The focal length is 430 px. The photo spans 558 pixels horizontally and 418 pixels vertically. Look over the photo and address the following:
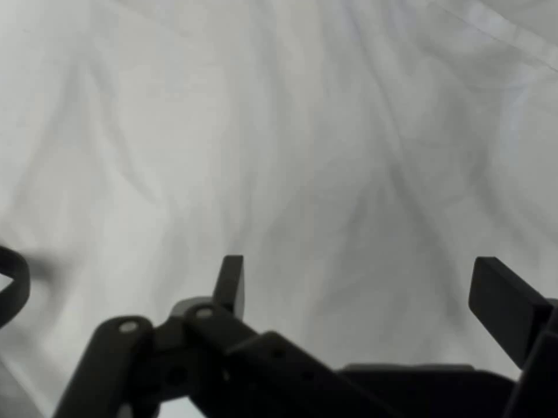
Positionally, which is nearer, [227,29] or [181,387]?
[181,387]

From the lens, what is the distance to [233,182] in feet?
0.804

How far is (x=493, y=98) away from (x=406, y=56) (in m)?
0.054

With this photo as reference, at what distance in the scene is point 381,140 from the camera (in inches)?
9.45

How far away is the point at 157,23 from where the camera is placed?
0.774ft

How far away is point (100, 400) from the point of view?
0.274 feet

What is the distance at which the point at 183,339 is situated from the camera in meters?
0.111

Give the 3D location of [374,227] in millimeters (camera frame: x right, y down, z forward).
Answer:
(55, 11, 246)

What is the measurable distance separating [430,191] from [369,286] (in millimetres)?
65

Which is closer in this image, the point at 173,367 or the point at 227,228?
the point at 173,367

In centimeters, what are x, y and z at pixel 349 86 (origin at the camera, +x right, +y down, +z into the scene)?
(3.9, -6.8, 23.7)

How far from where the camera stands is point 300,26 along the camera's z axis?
234mm

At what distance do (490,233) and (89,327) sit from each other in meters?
0.242

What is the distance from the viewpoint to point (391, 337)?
9.94 inches

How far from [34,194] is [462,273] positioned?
0.831 feet

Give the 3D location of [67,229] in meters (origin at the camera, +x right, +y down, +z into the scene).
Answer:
(-0.124, 0.012, 0.250)

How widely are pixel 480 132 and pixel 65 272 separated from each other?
0.829 feet

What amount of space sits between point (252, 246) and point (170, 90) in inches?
3.95

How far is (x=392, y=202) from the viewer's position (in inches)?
9.60

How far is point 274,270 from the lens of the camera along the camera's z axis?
0.820 feet
